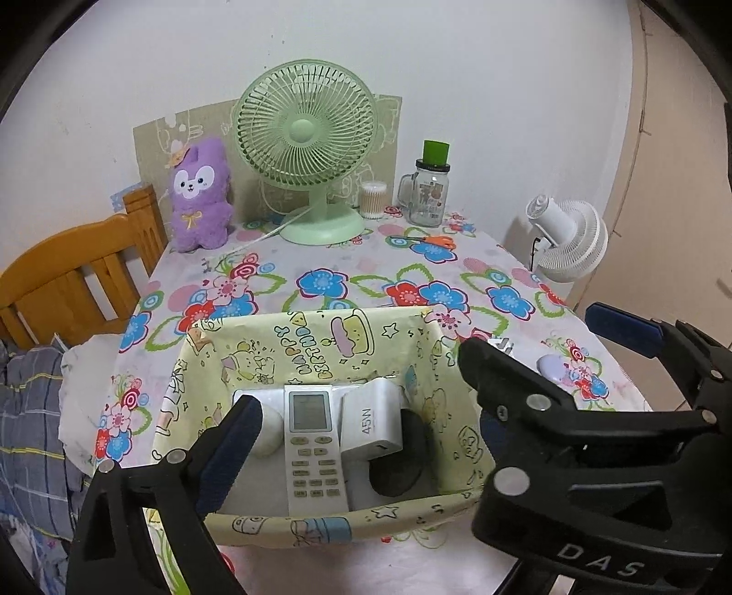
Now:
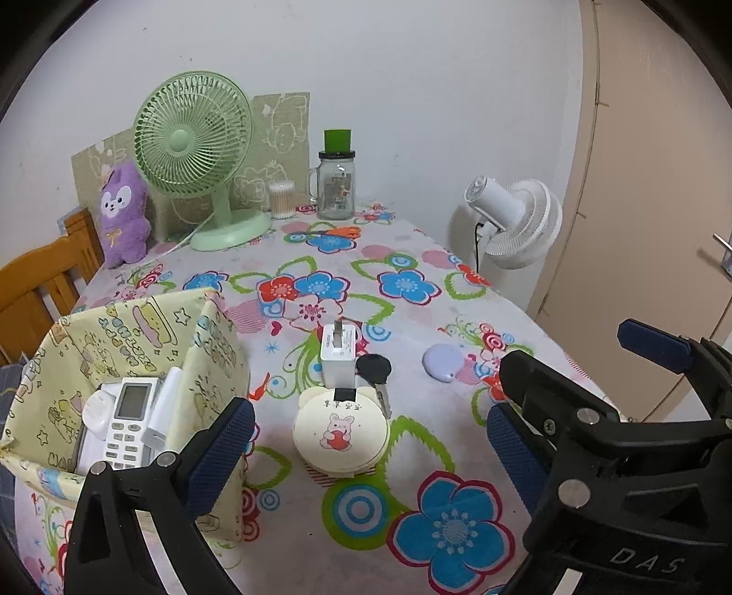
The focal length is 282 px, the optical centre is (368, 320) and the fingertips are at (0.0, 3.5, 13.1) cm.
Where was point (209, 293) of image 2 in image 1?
[428, 314]
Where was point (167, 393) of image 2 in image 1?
[384, 404]
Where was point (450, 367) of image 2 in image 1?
[558, 374]
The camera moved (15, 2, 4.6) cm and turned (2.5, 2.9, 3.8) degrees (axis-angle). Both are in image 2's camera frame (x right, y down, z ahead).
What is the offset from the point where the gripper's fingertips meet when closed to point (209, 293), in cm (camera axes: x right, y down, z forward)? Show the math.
Match in image 1: (428, 314)
Lens distortion: too large to triangulate
Depth by eye ≈ 17.6 cm
Right of the camera ≈ -11.3 cm
Down from the camera ≈ -1.9 cm
From the fingertips = (right, down, depth) - fingertips = (-11.3, -1.9, 17.6) - (0.0, 3.5, 13.1) = (-11.3, -5.4, 4.5) cm
Between the fingers? no
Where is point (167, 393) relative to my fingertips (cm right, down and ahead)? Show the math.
Match in image 1: (384, 404)
Lens distortion: too large to triangulate
Depth by eye ≈ 15.9 cm
Right of the camera ≈ -14.4 cm
Down from the camera ≈ 5.3 cm
From the fingertips = (right, down, depth) - fingertips = (-14.4, 5.3, 15.9) - (0.0, 3.5, 13.1) = (-14.4, 1.8, 2.8) cm
Between the fingers? no
